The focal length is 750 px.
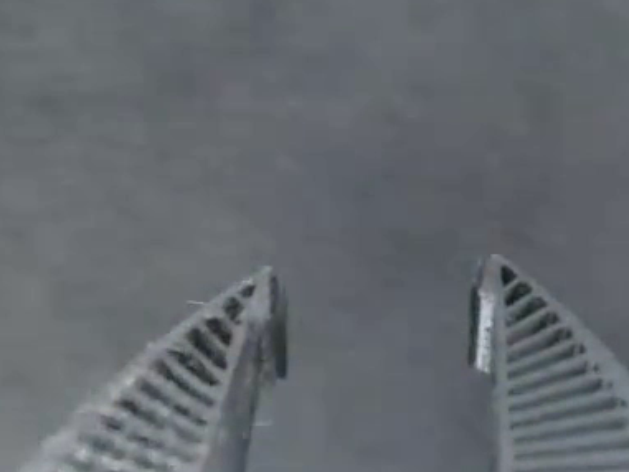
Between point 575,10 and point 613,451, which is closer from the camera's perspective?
point 613,451

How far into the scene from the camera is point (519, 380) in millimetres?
103

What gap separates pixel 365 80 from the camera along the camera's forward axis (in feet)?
0.64

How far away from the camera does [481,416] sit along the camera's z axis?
0.617 feet

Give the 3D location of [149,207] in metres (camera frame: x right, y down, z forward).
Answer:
(-0.041, -0.007, 0.189)

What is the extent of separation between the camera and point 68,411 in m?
0.18

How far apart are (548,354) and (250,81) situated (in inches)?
4.57

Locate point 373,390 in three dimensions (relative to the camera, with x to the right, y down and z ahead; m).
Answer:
(0.015, 0.038, 0.187)

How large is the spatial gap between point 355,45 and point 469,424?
0.10 metres

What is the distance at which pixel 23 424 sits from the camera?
0.593ft

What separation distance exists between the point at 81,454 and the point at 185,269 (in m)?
0.10

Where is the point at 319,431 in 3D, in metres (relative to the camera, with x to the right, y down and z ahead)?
(0.001, 0.047, 0.185)

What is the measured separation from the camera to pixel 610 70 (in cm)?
20.1

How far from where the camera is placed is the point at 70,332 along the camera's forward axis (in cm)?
18.4

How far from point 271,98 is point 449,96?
4.8 cm

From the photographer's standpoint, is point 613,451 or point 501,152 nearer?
point 613,451

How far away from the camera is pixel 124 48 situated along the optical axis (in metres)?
0.19

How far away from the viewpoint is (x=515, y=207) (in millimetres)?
195

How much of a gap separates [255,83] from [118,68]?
35 mm

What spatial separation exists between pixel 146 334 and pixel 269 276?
0.07 meters

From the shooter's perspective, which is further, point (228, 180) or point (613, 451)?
point (228, 180)
